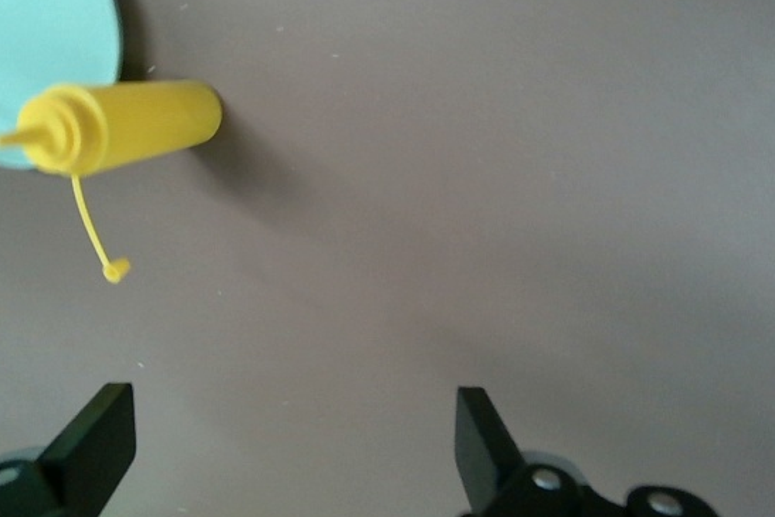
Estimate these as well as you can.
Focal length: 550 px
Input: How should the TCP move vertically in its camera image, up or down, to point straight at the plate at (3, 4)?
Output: Up.
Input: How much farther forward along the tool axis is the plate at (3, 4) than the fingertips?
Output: 28.2 cm.
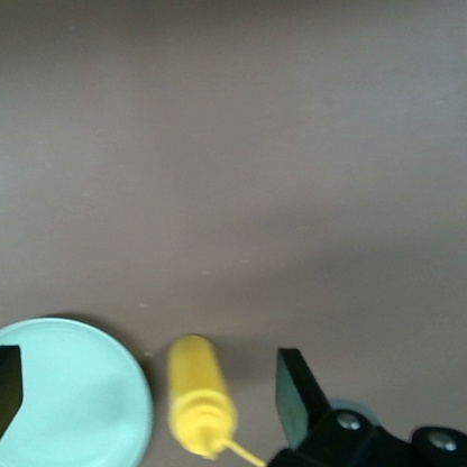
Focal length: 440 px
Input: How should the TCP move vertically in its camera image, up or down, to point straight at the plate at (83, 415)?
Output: Down.
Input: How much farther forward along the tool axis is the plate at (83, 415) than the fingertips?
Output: 27.0 cm.
